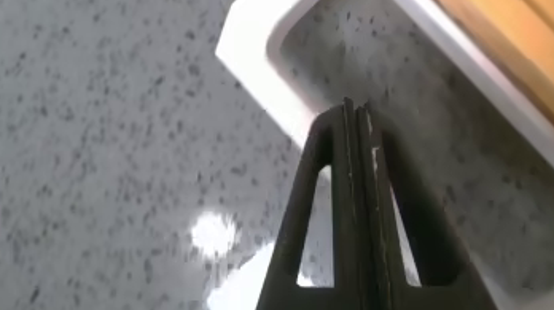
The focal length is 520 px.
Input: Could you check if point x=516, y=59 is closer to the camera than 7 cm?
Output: Nope.
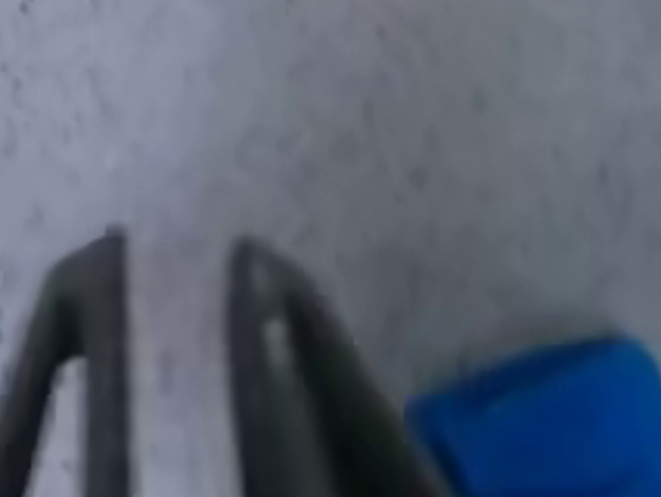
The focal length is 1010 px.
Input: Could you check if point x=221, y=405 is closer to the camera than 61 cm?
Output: Yep.
